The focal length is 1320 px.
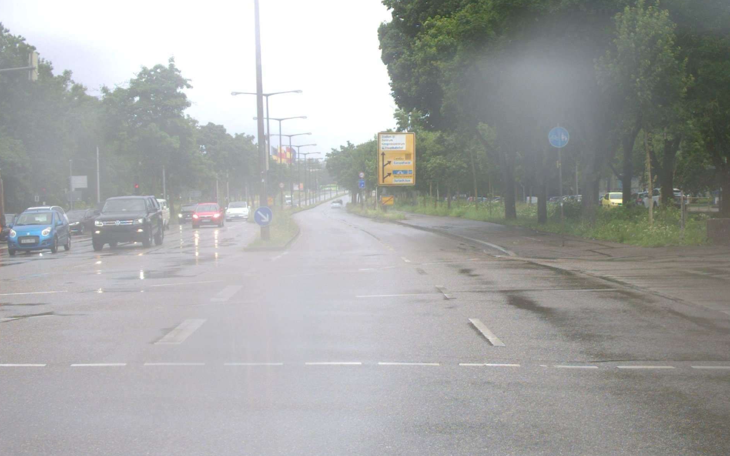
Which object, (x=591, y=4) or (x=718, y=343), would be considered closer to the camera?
(x=718, y=343)

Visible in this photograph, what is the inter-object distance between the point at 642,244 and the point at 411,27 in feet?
103

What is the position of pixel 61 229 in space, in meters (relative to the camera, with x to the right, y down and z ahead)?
(-10.26, 0.03, 44.53)

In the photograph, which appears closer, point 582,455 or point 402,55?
point 582,455

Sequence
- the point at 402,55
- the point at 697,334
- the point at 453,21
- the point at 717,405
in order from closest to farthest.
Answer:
the point at 717,405, the point at 697,334, the point at 453,21, the point at 402,55

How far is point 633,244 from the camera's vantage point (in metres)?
37.6

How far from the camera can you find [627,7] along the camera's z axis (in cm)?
4292

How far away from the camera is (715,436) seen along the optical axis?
8.97m

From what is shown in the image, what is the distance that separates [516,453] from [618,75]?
107ft

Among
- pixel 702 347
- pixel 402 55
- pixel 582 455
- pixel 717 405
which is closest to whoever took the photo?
pixel 582 455

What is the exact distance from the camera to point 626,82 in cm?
3917

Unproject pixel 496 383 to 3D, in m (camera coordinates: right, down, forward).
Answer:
(1.09, 1.28, 10.93)

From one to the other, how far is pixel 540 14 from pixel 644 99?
7.95m

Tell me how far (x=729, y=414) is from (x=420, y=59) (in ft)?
177

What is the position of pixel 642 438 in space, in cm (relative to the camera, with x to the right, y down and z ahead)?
(180, 135, 854)

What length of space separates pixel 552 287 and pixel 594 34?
23911mm

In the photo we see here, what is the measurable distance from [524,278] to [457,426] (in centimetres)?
1465

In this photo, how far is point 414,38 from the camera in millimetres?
64959

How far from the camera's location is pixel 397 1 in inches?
2626

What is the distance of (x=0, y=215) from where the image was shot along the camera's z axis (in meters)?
56.8

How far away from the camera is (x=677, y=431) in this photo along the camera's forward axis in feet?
29.1

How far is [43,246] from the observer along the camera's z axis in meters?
44.0

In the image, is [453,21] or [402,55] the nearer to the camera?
[453,21]
